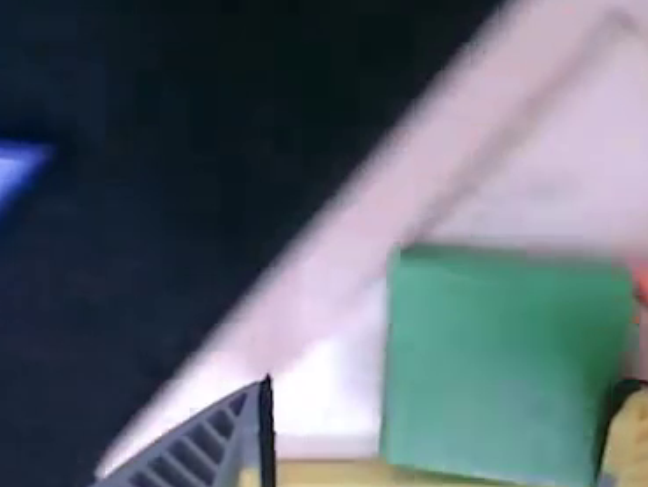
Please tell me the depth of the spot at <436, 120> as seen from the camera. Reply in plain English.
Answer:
Around 11.5 cm.
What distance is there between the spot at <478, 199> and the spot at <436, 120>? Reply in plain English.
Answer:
I get 1.4 cm.
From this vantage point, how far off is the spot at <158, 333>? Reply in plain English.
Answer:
Somewhere near 13.0 cm.
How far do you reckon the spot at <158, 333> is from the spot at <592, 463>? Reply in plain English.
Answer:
~7.2 cm
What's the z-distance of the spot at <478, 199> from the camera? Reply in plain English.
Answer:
It's roughly 12.0 cm from the lens.
